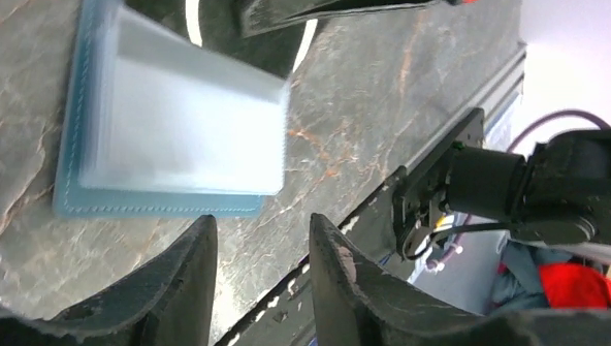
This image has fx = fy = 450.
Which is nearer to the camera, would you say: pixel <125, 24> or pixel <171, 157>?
I'd say pixel <125, 24>.

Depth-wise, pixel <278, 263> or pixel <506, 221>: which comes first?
It looks like pixel <278, 263> is nearer.

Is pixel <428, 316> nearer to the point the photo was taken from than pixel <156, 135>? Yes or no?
Yes.

